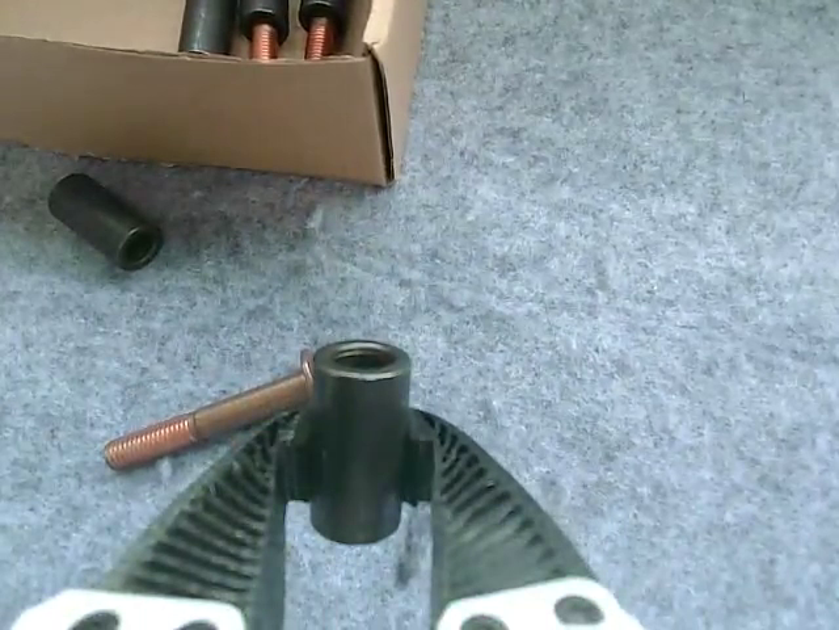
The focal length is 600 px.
Question: The loose black sleeve at (108, 223) width in m?
Answer: around 0.018 metres

Question: What's the range from the camera to the loose black sleeve at (108, 223) in m?
Answer: around 0.191 metres

Question: Quick one: depth of the brown cardboard box at (197, 100) in m?
Answer: around 0.169 metres

Question: What is the depth value of the short black cylindrical metal sleeve at (355, 394) in m?
Answer: around 0.108 metres

